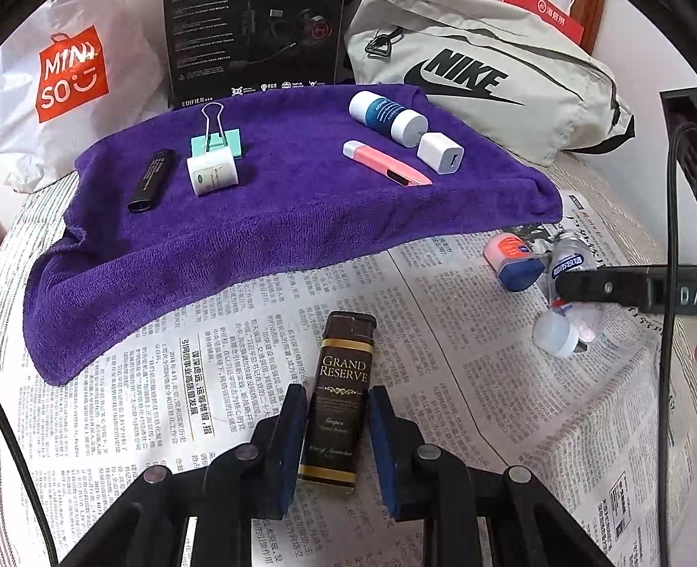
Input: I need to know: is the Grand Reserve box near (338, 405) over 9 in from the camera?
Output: no
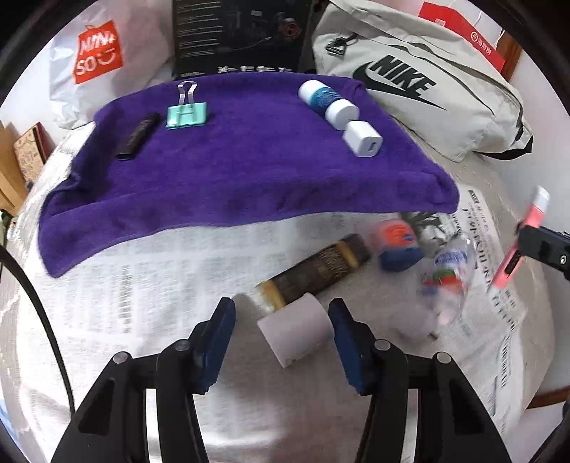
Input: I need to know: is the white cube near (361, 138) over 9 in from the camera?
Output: no
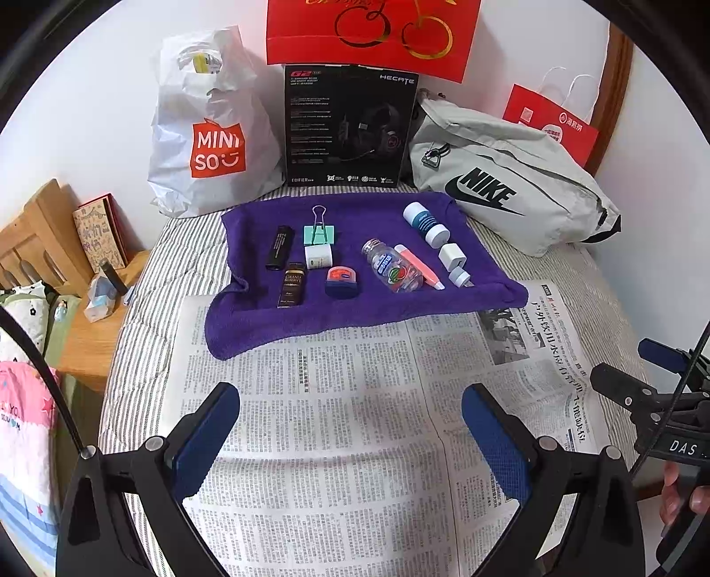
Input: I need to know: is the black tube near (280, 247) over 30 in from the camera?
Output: no
